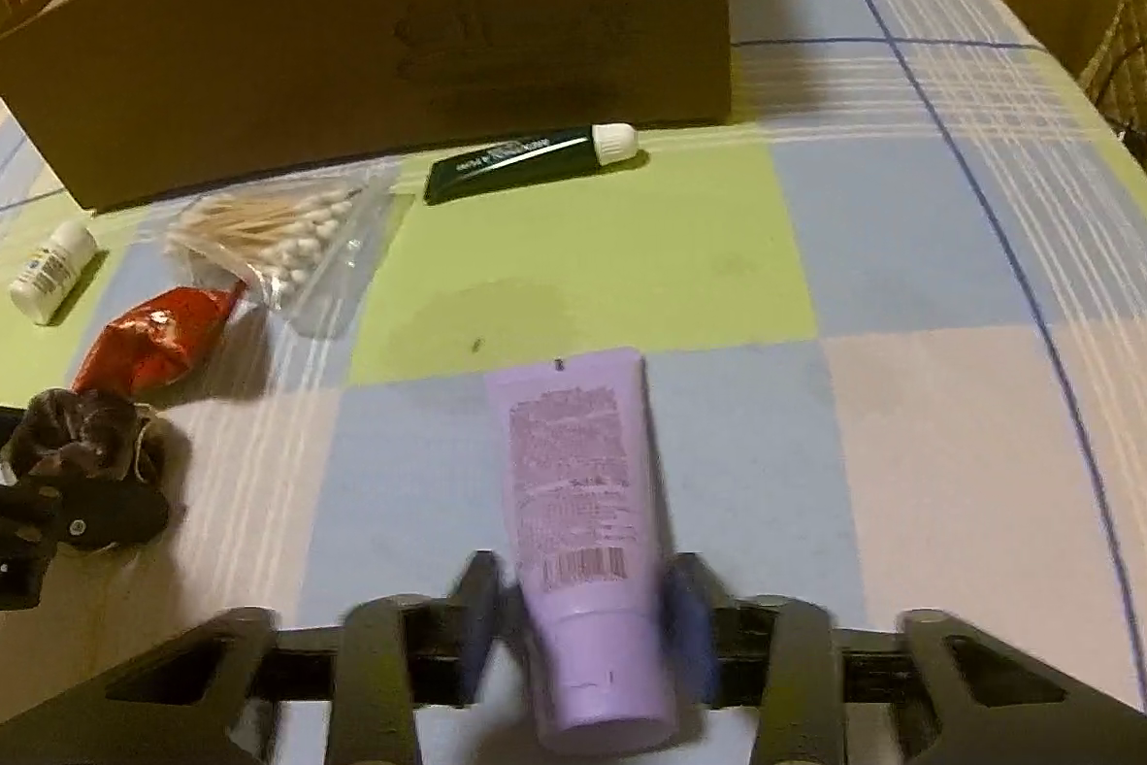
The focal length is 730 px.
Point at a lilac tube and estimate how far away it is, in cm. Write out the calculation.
Position in the image: (577, 463)
Endpoints: (515, 566), (668, 545)
Apparent size = sqrt((668 - 515)**2 + (566 - 545)**2) = 154 px
Real size ~ 3.1 cm
Depth = focal length * real size / apparent size = 730 * 3.1 / 154 = 14.7 cm
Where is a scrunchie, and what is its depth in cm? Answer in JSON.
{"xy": [78, 439], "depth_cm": 19.0}
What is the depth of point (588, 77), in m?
0.257
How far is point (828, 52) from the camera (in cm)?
29.2
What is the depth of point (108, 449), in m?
0.188
